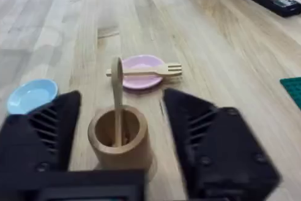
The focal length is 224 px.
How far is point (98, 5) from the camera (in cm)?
58.6
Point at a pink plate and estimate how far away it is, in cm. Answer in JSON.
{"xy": [139, 82], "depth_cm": 33.0}
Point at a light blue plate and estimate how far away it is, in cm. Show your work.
Position in the image: (33, 96)
Edge pixels: (6, 108), (55, 83)
Apparent size = √((55 - 6)² + (108 - 83)²) = 55 px
Physical size ≈ 8.0 cm
Distance from the camera = focal length · physical size / apparent size = 224 · 8.0 / 55 = 32.6 cm
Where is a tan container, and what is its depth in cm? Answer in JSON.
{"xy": [120, 159], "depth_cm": 20.0}
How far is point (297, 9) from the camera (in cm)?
39.3
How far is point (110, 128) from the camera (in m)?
0.241
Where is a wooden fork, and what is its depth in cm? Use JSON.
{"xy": [147, 72], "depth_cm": 32.9}
